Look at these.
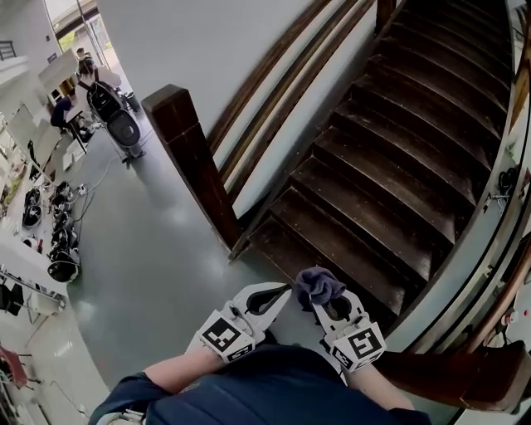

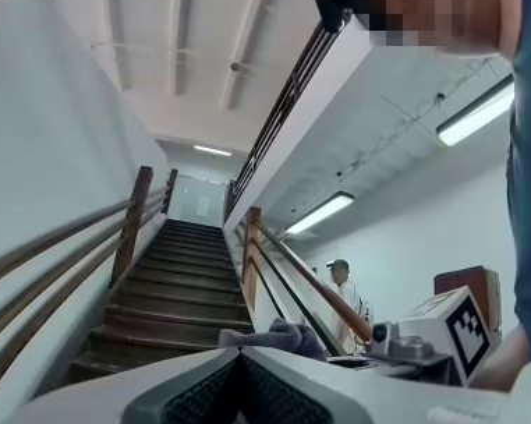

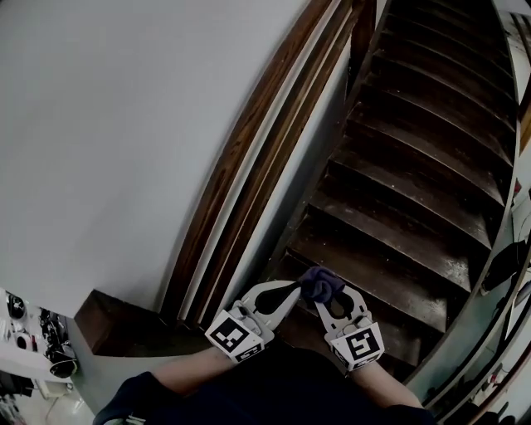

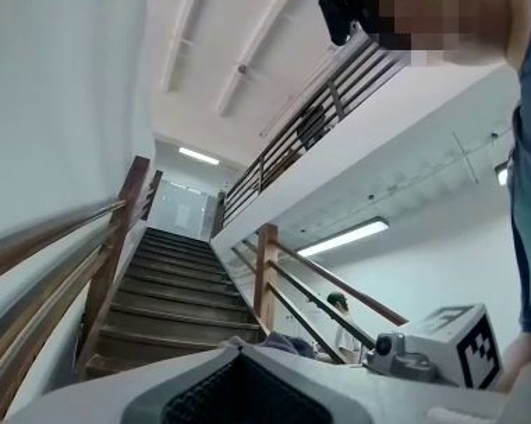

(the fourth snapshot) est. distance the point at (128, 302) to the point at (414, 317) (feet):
8.1
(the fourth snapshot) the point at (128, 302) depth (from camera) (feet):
4.0
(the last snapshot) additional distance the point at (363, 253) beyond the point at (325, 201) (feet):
2.4
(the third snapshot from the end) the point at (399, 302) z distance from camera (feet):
5.5
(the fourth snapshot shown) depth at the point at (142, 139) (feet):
5.6
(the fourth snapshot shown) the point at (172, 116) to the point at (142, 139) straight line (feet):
10.8
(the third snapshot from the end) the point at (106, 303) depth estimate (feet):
4.0
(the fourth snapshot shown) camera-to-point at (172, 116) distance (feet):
14.5
